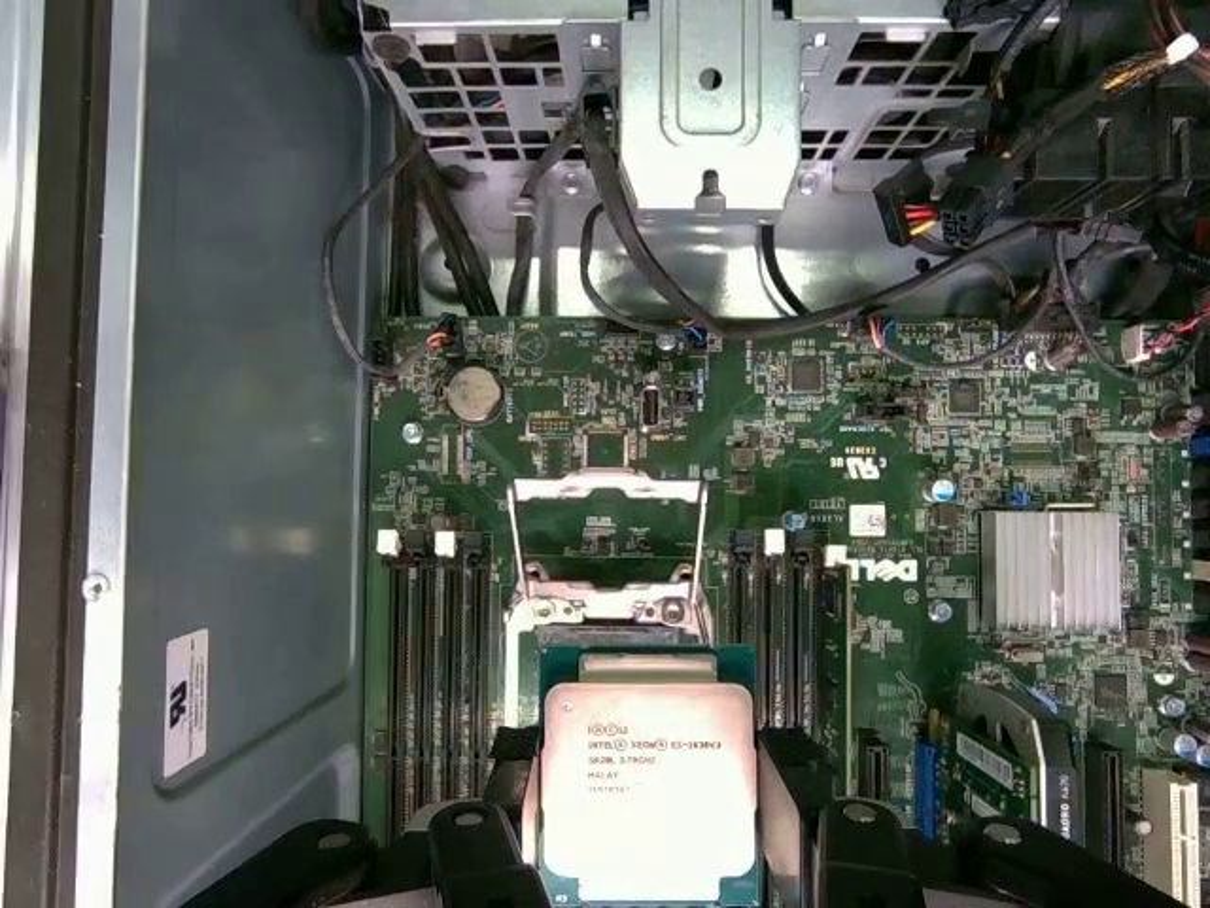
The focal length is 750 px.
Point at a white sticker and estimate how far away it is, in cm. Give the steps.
Location: (186, 700)
Edges: (185, 634), (185, 767)
Span in the image = 767 - 634 = 133 px
Real span ~ 3.0 cm
Depth = focal length * real span / span in the image = 750 * 3.0 / 133 = 16.9 cm
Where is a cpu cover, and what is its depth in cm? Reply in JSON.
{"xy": [653, 488], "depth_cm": 27.4}
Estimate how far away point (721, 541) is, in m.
0.275
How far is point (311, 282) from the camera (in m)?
0.233
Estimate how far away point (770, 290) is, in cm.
29.3
